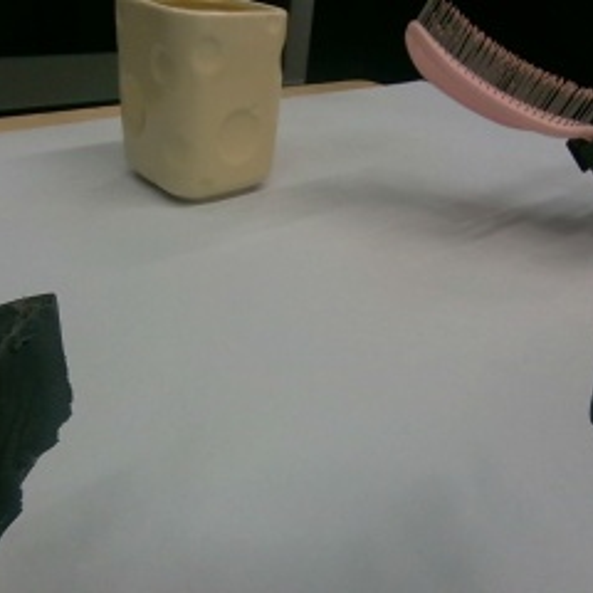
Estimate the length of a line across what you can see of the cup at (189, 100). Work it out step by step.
Physical size ≈ 9.6 cm
Endpoints: (122, 100), (277, 100)
Apparent size = 277 - 122 = 155 px
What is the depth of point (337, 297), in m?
0.268
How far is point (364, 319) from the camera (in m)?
0.255
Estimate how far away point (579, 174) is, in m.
0.469
